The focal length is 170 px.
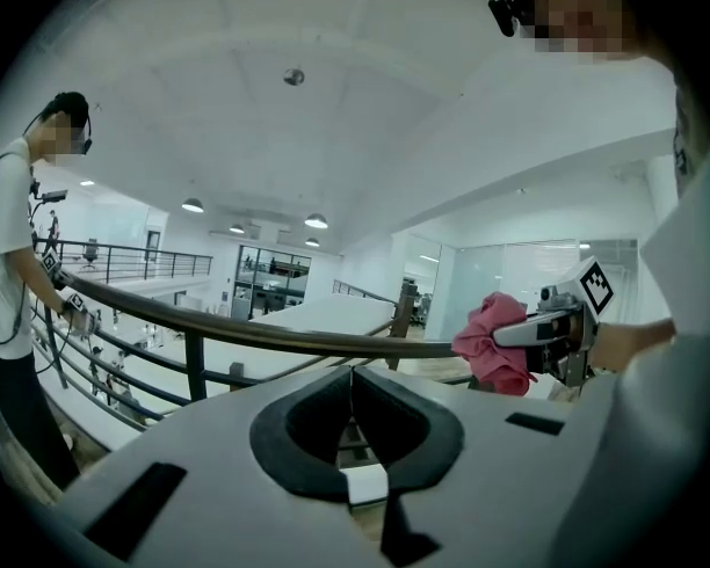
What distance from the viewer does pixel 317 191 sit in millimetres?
4824

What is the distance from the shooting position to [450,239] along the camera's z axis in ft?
12.33

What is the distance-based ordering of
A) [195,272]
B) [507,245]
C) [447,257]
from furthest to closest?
[195,272]
[447,257]
[507,245]

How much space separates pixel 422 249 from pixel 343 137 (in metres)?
2.88

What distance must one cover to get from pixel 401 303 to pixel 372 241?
239.5cm

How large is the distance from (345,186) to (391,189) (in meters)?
1.84

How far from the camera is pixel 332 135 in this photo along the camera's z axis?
2.72 m

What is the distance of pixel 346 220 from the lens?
6.49 meters

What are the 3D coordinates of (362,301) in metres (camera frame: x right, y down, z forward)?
(0.100, 0.238, 2.313)

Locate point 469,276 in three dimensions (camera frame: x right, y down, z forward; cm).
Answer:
(252.3, -15.8, 350.2)

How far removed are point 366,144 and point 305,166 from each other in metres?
1.68

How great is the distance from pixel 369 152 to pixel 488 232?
295.2cm

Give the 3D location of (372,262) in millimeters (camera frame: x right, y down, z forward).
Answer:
(468, -558, 4525)

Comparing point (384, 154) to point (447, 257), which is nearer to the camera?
point (384, 154)

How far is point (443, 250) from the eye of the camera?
3.88m

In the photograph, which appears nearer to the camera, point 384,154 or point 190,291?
point 384,154

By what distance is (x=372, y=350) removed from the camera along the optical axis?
662 mm

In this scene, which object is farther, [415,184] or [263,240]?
[263,240]

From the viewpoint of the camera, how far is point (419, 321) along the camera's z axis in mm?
5803

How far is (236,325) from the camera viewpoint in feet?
1.72

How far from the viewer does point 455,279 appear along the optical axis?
388.7 centimetres

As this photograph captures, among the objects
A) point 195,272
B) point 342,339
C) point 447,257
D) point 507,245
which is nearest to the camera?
point 342,339

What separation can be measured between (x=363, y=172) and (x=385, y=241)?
5.745 feet
